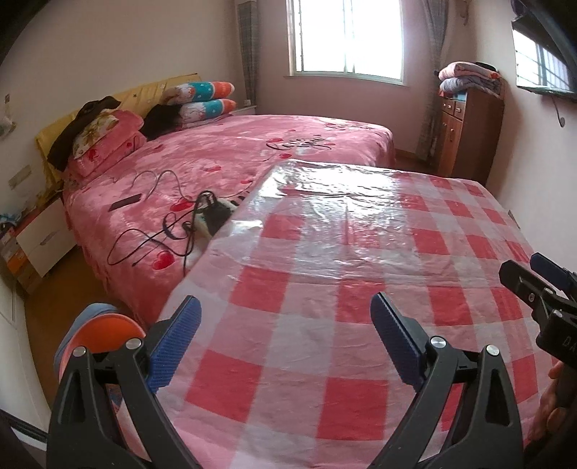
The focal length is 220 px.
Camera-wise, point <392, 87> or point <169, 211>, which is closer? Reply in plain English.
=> Of the two, point <392, 87> and point <169, 211>, the one nearest the camera is point <169, 211>.
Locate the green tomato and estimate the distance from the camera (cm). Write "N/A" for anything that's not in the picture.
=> N/A
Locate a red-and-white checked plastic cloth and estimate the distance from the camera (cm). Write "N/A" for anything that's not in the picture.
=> <361, 253>, 27.0 centimetres
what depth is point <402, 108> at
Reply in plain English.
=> The camera is separated from point <402, 108> by 191.5 centimetres.
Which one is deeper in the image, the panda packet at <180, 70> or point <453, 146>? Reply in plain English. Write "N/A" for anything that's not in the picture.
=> N/A
